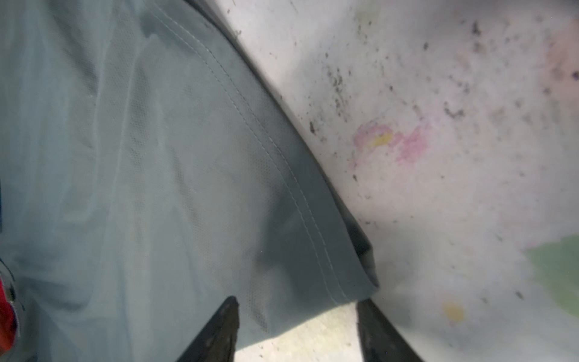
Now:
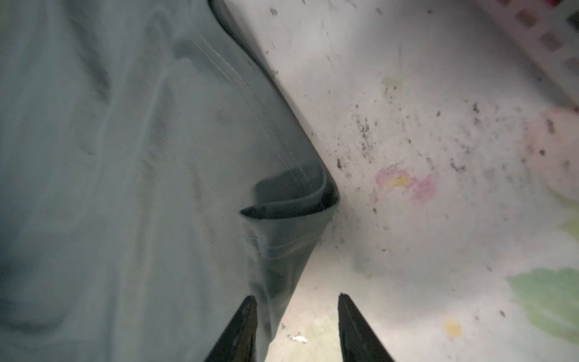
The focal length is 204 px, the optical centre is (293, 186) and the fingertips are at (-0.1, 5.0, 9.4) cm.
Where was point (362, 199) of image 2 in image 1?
[340, 166]
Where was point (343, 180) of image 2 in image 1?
[318, 146]
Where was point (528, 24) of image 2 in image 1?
out of view
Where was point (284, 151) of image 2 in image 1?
[254, 121]
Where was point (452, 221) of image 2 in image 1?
[449, 182]
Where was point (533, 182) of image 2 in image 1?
[562, 119]
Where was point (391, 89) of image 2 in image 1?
[365, 25]
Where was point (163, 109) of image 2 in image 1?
[139, 92]
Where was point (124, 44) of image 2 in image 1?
[100, 33]
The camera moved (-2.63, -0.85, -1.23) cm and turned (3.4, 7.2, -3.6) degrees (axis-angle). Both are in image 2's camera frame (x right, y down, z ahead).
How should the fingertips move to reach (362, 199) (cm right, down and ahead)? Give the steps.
Match in image 1: (340, 166)
Lens distortion: small
With the camera's turn undone = (340, 166) rotated by (-3.4, -7.2, 3.6) degrees = (314, 181)
Parallax in x = 314 − 362 = -48 px
Pixels from centre = 314 − 293 = 21 px
Depth = (focal length × move right − pixels from centre × move ahead) ÷ parallax = (204 × (-2.63) − 21 × (-1.23)) ÷ (-48) = (-536.52 − (-25.83)) ÷ (-48) = -510.69 ÷ (-48) = 10.6 cm
Right of the camera = (x − centre x) × depth ÷ focal length = (362 − 293) × 10.6 ÷ 204 = 3.6 cm
Down from the camera = (y − centre y) × depth ÷ focal length = (199 − 186) × 10.6 ÷ 204 = 0.7 cm
Offset = (right, down, depth) − fingertips = (3.6, 0.7, 10.6) − (-0.1, 5.0, 9.4) = (3.7, -4.3, 1.2) cm
Would closing now pinch that exact spot? no
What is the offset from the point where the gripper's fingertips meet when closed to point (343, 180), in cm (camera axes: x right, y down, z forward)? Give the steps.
Match in image 1: (318, 146)
Lens distortion: small
With the camera's turn undone = (318, 146) rotated by (-3.4, -7.2, 3.6) degrees = (294, 160)
Parallax in x = 294 − 343 = -49 px
Pixels from centre = 294 − 293 = 1 px
Depth = (focal length × move right − pixels from centre × move ahead) ÷ parallax = (204 × (-2.63) − 1 × (-1.23)) ÷ (-49) = (-536.52 − (-1.23)) ÷ (-49) = -535.29 ÷ (-49) = 10.9 cm
Right of the camera = (x − centre x) × depth ÷ focal length = (343 − 293) × 10.9 ÷ 204 = 2.7 cm
Down from the camera = (y − centre y) × depth ÷ focal length = (180 − 186) × 10.9 ÷ 204 = -0.3 cm
Offset = (right, down, depth) − fingertips = (2.7, -0.3, 10.9) − (-0.1, 5.0, 9.4) = (2.8, -5.3, 1.5) cm
Would closing now pinch that exact spot? no
